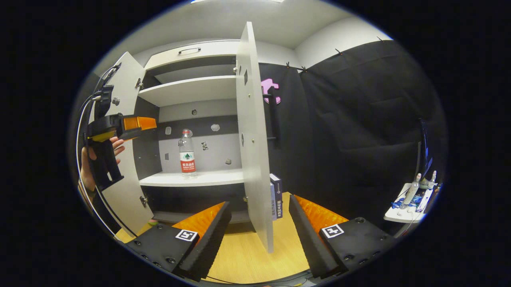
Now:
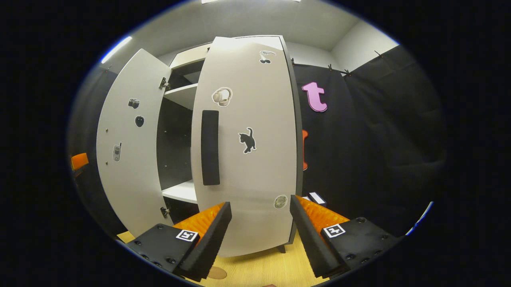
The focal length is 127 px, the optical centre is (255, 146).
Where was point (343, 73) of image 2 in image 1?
[300, 70]
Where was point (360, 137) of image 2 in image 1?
[312, 126]
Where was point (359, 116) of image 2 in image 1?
[312, 108]
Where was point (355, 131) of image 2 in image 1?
[307, 121]
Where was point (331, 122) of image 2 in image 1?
[284, 113]
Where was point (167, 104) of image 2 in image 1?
[140, 102]
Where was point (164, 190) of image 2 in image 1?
[141, 180]
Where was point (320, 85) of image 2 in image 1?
[275, 81]
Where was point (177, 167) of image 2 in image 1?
[148, 159]
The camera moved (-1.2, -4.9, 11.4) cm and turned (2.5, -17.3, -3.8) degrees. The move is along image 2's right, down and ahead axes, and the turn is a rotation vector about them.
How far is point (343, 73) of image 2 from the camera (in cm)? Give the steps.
Same point in image 1: (300, 70)
Lens distortion: too large to triangulate
Depth ≈ 92.1 cm
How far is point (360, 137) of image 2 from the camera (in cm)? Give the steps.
Same point in image 1: (312, 126)
Lens distortion: too large to triangulate
Depth ≈ 84.3 cm
